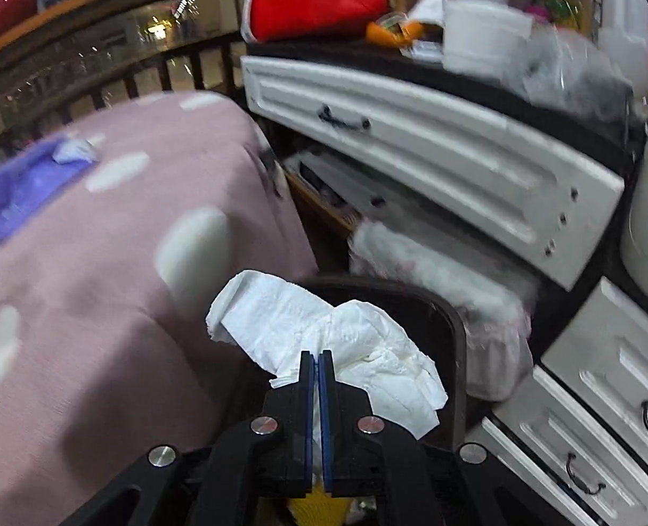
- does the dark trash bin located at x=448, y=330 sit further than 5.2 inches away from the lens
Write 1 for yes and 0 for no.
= 1
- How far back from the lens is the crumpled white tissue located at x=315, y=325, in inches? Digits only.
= 5.6
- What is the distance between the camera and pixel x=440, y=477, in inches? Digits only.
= 2.5
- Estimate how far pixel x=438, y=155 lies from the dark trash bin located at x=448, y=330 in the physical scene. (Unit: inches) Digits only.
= 8.5
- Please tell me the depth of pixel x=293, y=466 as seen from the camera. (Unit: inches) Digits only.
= 2.6
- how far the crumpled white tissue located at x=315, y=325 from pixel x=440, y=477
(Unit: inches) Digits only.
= 3.5
